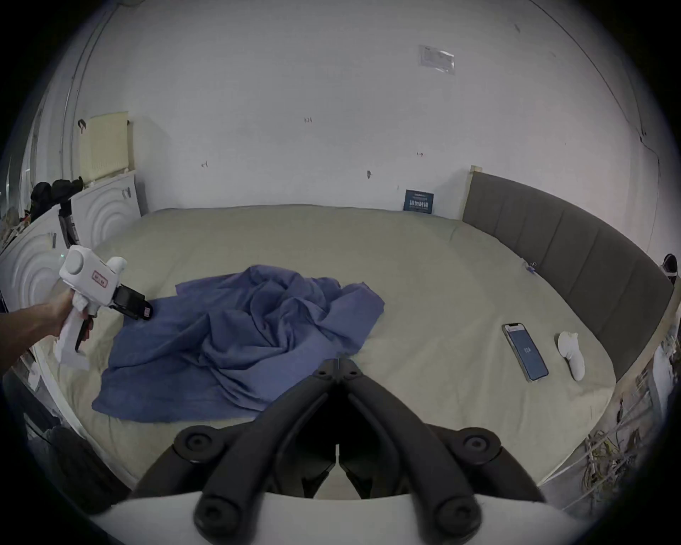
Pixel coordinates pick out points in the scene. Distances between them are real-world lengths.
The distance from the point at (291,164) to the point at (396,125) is 59.7 cm.
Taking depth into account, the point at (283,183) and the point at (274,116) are 38.8 cm apart.
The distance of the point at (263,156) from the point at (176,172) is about 65.4 cm.
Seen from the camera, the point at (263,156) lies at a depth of 92.9 cm.
